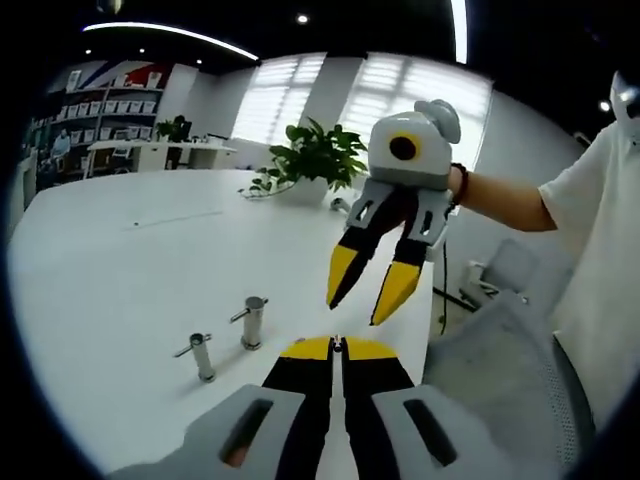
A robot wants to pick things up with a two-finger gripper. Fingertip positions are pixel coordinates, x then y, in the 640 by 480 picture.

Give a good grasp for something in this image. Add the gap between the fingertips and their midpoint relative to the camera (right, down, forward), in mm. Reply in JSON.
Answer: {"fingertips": [[241, 304], [267, 343]], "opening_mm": 60, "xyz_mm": [-85, 83, 198]}

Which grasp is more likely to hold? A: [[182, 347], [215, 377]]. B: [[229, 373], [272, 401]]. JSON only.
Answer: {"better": "A", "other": "misses"}

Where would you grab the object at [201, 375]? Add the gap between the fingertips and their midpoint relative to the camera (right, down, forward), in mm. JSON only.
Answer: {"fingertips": [[166, 376], [227, 345]], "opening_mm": 71, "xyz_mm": [-118, 101, 132]}

